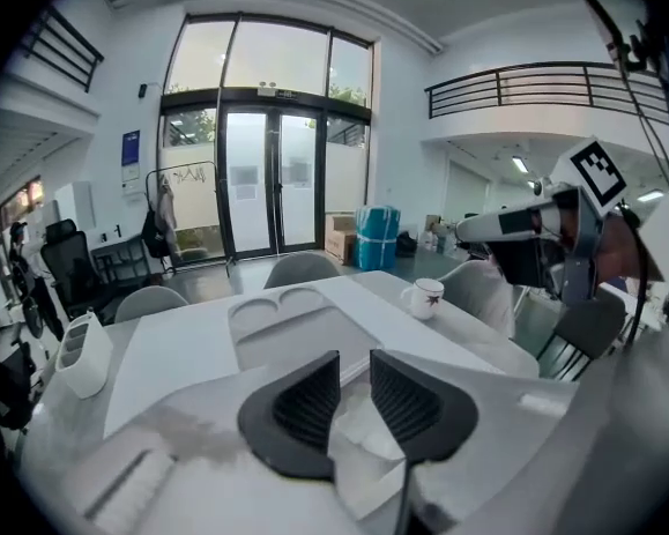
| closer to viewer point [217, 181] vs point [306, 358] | point [306, 358] |
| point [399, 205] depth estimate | 10 ft |
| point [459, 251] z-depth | 12 ft |
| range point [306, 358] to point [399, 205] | 11 ft |
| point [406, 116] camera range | 8 ft |
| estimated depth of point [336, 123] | 8 ft |
